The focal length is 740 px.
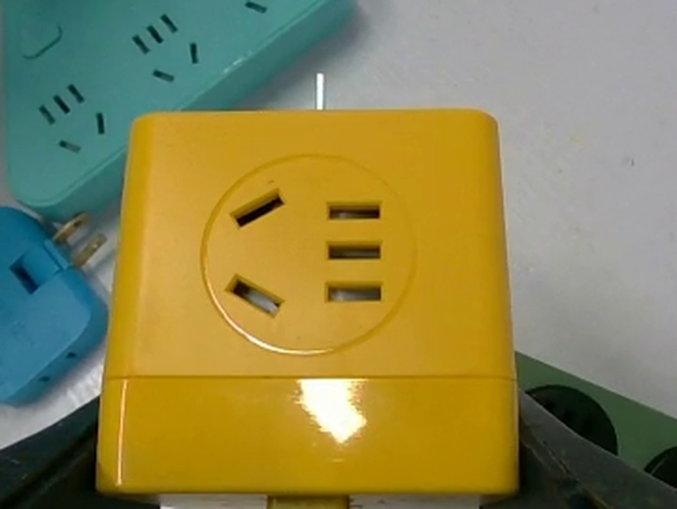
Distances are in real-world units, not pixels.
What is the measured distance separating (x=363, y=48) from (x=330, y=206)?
0.205 metres

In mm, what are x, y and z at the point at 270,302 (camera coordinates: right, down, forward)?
(-10, 7, 106)

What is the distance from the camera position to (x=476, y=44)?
11.61 inches

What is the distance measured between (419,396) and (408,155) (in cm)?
3.6

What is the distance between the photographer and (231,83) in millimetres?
276

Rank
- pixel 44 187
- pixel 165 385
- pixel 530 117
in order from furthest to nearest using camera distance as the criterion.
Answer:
1. pixel 530 117
2. pixel 44 187
3. pixel 165 385

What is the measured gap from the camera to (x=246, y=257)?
0.106 metres

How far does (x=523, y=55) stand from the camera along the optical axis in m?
0.292

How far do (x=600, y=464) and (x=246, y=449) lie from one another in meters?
0.046

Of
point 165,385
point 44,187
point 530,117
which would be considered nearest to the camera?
point 165,385

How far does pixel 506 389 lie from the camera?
101mm

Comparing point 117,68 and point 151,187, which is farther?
point 117,68

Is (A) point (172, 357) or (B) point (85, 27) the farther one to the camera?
(B) point (85, 27)

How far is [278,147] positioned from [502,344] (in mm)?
44

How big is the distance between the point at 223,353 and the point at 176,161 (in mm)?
31

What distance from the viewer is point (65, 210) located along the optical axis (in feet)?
0.887

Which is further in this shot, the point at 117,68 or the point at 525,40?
the point at 525,40

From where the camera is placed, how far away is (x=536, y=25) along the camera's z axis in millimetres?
294

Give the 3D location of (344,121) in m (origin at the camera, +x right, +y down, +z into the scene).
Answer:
(0.001, -0.020, 0.113)

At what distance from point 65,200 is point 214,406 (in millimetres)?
188

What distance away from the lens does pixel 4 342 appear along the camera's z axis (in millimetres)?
265

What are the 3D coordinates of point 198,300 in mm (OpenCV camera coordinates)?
(-20, 7, 105)

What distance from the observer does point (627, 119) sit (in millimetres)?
280
